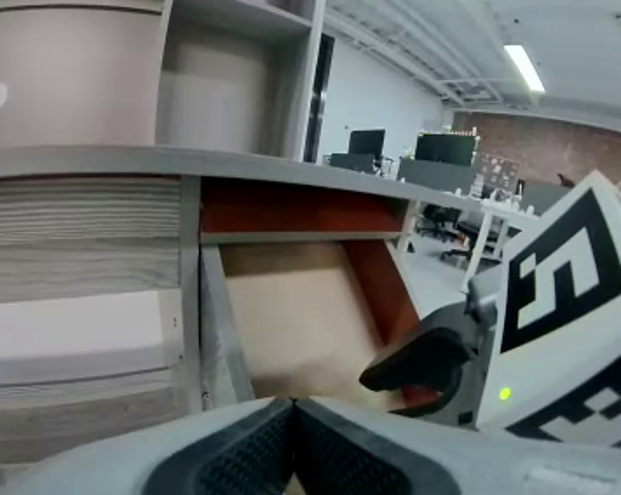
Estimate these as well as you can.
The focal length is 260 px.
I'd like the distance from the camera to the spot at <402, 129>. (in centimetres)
Around 427.9 cm

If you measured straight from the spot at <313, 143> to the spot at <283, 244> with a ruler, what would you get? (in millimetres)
Around 3630 mm

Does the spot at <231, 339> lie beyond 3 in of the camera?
Yep

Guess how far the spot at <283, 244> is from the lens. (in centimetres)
Around 27.9 cm

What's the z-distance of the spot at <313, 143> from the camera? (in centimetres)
Around 360.1 cm

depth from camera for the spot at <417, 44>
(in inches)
Around 124.3 in

